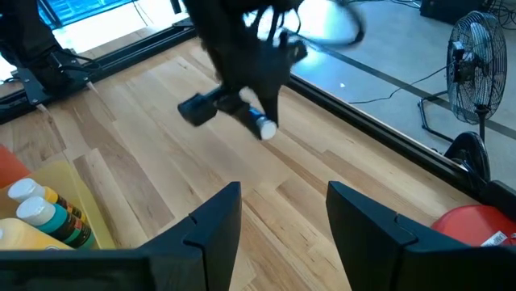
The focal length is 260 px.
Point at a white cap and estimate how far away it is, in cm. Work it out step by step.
Pixel: (36, 210)
Endpoints: (23, 203), (49, 220)
Span in pixels = √((49 − 23)² + (220 − 203)²) = 31 px
True span ≈ 3.2 cm
Distance from the camera = focal length × true span / span in pixels = 260 × 3.2 / 31 = 26.8 cm
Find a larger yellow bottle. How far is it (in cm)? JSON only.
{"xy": [22, 238], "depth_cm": 22.7}
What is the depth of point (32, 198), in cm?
28.9
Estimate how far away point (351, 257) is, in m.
0.082
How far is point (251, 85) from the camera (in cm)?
31.7
